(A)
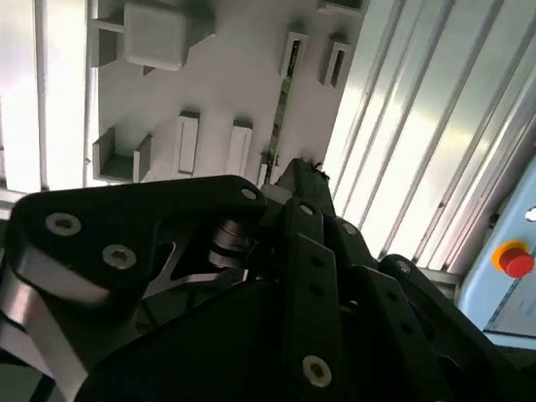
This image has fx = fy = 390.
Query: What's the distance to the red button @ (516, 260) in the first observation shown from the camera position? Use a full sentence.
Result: The camera is 36.0 cm from the red button @ (516, 260) in the first observation shown.
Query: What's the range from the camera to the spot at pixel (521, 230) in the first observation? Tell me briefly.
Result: Roughly 36.7 cm.
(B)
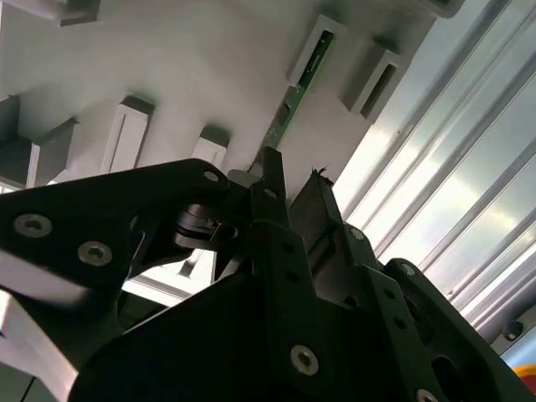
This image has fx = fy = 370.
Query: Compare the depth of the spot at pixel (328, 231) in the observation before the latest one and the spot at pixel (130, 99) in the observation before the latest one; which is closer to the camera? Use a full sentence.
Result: The spot at pixel (328, 231) in the observation before the latest one is the nearer one.
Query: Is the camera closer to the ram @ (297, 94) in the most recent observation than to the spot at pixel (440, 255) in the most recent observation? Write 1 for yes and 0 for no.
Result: 1
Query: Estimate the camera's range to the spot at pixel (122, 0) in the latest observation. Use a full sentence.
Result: The camera is 18.5 cm from the spot at pixel (122, 0) in the latest observation.
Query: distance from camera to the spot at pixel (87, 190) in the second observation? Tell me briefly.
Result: Close to 8.2 cm.
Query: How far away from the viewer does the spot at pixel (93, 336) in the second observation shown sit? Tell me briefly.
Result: About 6.4 cm.
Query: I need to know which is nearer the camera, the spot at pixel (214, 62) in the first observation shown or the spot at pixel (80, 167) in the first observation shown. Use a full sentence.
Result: The spot at pixel (214, 62) in the first observation shown is closer.
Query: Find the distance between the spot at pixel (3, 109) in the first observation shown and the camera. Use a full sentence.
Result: The camera is 34.4 cm from the spot at pixel (3, 109) in the first observation shown.
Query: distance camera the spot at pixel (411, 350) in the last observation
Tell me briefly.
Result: I'd estimate 7.5 cm.
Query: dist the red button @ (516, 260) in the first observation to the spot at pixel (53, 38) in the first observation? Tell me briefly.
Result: My estimate is 45.9 cm.
